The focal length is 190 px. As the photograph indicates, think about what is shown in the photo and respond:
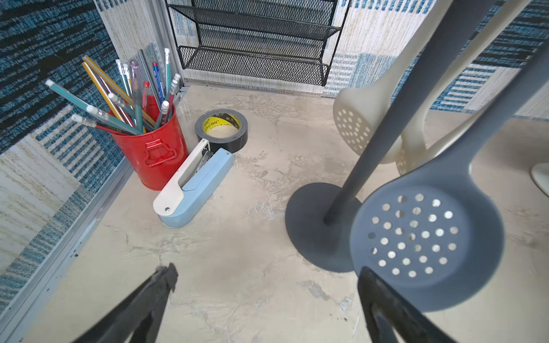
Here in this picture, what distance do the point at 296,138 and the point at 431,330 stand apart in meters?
0.37

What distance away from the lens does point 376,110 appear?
0.19 meters

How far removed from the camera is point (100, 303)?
22.5 centimetres

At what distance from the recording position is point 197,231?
0.28 metres

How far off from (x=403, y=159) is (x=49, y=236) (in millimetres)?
497

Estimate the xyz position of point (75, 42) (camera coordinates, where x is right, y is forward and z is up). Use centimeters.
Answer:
(-29.9, 30.3, 18.4)

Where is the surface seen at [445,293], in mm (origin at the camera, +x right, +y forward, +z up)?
(135, 144, -89)

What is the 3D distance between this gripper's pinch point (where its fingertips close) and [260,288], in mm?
175

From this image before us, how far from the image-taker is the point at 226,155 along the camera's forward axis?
332 millimetres

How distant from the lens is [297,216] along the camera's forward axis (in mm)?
301

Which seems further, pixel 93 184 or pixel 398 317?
pixel 93 184

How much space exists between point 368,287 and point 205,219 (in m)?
0.25

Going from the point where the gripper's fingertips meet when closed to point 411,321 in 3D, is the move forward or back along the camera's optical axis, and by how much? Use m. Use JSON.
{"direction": "back", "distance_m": 0.030}

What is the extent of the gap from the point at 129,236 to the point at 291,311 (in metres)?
0.24

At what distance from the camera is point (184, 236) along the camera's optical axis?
276 mm

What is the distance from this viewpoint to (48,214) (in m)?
0.29

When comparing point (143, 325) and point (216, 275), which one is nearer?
point (143, 325)

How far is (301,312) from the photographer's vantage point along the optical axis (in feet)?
0.75

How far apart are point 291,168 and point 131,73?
10.86 inches

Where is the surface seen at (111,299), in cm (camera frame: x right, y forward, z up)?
(-18.3, 22.8, -14.9)

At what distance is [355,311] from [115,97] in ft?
1.19

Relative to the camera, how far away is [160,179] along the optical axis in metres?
0.29

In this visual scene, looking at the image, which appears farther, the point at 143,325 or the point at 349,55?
the point at 349,55

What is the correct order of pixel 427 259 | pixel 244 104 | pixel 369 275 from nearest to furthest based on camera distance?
1. pixel 369 275
2. pixel 427 259
3. pixel 244 104

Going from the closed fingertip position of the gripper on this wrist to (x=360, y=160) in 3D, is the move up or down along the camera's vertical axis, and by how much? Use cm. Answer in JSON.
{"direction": "up", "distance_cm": 5.6}

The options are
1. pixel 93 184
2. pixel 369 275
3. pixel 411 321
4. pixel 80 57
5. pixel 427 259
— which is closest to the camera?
pixel 411 321

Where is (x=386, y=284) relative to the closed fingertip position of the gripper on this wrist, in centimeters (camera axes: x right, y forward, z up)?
(5.1, -1.5, 0.4)
